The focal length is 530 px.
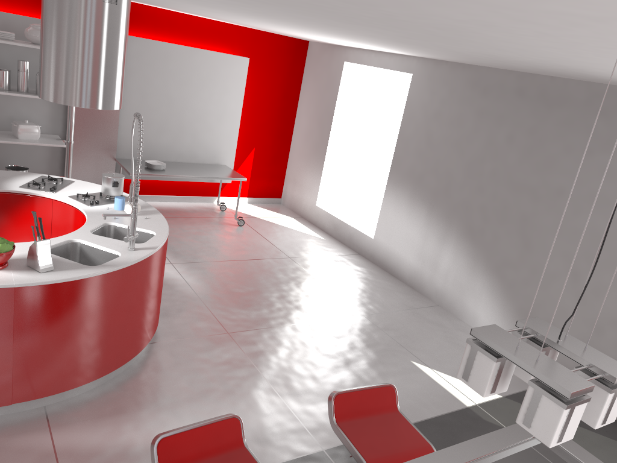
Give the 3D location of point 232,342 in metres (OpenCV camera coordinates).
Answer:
(-0.63, 0.93, 4.47)

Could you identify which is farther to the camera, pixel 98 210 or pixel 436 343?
pixel 436 343

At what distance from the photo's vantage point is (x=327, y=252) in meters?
7.03

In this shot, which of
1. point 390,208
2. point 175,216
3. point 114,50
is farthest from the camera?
point 175,216

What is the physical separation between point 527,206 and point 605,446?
7.04 feet

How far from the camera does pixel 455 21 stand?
231 centimetres

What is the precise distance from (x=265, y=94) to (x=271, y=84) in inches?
7.0

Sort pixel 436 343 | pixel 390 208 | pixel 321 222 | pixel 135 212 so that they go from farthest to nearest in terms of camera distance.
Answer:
pixel 321 222 → pixel 390 208 → pixel 436 343 → pixel 135 212

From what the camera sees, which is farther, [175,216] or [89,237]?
[175,216]

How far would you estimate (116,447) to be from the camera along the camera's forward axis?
3.12m

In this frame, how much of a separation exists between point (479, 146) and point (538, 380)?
15.0 feet

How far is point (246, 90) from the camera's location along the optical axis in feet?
25.9

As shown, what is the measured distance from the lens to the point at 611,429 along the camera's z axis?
429 cm

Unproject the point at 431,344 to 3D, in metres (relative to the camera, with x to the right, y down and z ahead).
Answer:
(1.17, 1.08, 5.11)

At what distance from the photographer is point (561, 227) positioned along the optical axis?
4.81 m

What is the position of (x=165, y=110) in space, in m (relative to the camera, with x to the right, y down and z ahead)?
(-1.88, -1.60, 7.06)

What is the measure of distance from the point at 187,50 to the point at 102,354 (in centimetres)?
466

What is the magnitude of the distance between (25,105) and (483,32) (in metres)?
5.53

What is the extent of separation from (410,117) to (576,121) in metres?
2.08

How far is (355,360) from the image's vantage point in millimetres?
4558

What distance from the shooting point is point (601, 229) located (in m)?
4.52

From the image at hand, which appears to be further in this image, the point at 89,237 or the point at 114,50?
the point at 114,50

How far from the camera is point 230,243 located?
264 inches
